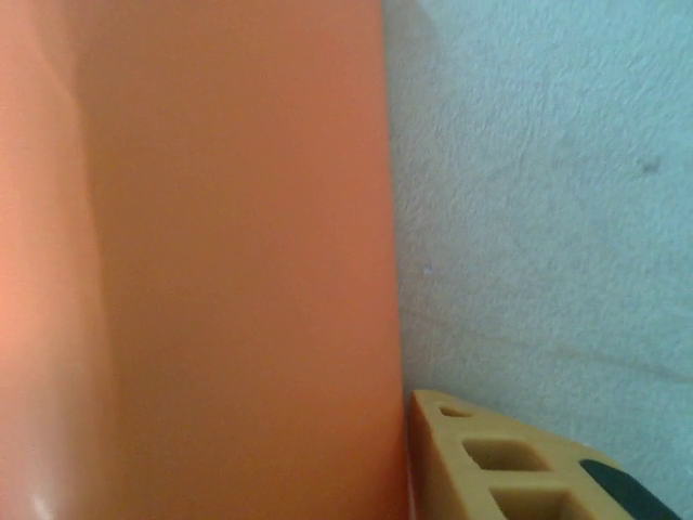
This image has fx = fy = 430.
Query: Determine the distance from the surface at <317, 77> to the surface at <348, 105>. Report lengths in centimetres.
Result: 0.7 centimetres
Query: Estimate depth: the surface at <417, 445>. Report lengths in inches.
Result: 3.3 inches
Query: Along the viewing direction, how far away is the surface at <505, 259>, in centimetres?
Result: 8.2 centimetres
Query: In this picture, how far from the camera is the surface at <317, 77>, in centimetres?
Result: 6.8 centimetres
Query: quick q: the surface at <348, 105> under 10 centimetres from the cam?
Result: yes
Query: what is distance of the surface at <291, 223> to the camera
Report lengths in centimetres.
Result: 6.5 centimetres
